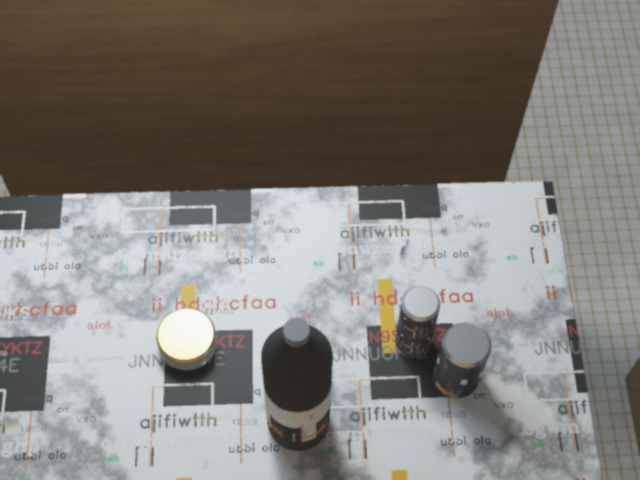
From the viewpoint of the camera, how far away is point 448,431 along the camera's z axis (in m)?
1.508

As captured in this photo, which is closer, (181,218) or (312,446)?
(312,446)

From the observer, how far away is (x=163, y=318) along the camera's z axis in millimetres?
1588

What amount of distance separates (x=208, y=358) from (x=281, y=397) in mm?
250

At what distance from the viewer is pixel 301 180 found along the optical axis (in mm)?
2107

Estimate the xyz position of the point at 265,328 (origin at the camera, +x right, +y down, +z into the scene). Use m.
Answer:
(-0.080, 0.130, 1.581)

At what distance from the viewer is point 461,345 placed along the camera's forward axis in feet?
4.720

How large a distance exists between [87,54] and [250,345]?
0.560 meters

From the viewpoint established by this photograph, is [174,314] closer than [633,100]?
Yes

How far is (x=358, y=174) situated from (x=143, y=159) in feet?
1.354

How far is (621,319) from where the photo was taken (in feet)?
8.469

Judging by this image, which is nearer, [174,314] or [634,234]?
[174,314]

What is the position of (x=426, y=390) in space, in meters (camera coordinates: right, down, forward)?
(0.152, 0.214, 1.537)

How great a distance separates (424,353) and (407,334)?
2.91 inches

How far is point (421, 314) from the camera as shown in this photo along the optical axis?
1.447m

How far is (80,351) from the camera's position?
1.561m

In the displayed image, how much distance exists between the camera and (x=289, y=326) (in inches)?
48.93

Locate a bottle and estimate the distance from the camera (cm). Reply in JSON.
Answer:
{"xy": [297, 384], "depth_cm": 128.4}
